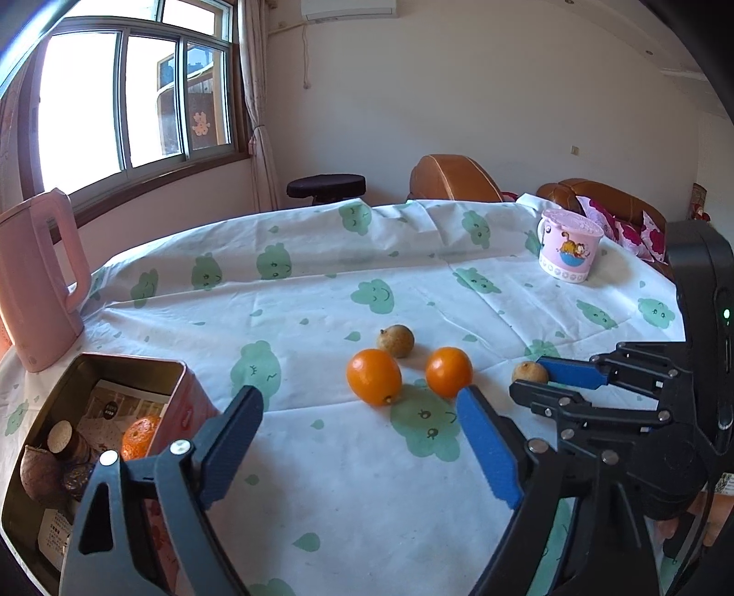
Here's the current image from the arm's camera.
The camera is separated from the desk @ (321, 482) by 138 millimetres.
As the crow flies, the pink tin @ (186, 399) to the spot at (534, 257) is 464 millimetres.
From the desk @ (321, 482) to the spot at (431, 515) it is 65 millimetres.
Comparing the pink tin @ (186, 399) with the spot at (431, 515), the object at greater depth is the pink tin @ (186, 399).
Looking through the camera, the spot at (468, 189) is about 1116 millimetres away.
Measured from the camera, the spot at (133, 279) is 293 millimetres away.
